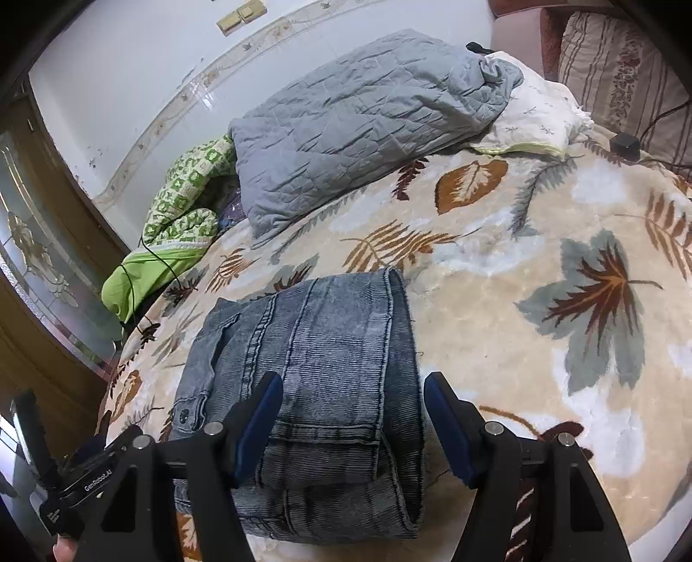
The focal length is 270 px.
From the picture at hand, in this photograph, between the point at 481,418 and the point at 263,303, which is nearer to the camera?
the point at 481,418

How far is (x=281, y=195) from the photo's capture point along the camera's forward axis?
0.480 m

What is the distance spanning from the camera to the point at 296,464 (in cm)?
12.6

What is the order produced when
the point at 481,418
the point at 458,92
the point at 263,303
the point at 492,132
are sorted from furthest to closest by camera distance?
the point at 492,132 → the point at 458,92 → the point at 263,303 → the point at 481,418

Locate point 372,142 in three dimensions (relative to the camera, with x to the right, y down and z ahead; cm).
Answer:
(3.7, -28.6, 40.7)

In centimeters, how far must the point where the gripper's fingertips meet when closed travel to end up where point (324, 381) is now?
3.9

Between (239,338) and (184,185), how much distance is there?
61.7 centimetres

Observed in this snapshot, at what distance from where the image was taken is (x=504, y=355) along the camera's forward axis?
0.514 ft

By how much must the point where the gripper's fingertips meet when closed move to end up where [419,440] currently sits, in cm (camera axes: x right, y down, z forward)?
(3.6, 3.8, -0.1)

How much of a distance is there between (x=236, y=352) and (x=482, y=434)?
18.4 cm

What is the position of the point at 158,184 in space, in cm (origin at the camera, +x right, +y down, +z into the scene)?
(-85.0, -53.1, 85.2)

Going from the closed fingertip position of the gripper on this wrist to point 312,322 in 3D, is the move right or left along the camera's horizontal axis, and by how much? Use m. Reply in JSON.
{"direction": "left", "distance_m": 0.029}

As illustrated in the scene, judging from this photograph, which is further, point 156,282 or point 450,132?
point 156,282

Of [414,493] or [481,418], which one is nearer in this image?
[481,418]

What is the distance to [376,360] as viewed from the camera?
162 millimetres

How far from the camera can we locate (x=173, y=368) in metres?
0.346

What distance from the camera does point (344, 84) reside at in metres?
0.422

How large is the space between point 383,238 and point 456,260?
137 mm

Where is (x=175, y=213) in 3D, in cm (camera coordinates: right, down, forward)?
(-48.8, -25.3, 59.0)

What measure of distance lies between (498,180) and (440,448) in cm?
35.1

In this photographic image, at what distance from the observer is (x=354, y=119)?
399mm

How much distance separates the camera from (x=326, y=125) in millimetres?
421

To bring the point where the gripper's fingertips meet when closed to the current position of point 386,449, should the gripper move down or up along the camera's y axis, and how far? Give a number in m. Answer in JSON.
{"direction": "down", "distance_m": 0.041}

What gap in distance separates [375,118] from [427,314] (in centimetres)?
38.2

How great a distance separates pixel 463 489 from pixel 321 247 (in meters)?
0.352

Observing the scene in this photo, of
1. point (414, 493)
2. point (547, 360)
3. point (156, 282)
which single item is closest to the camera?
point (414, 493)

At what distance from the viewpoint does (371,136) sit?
0.400 metres
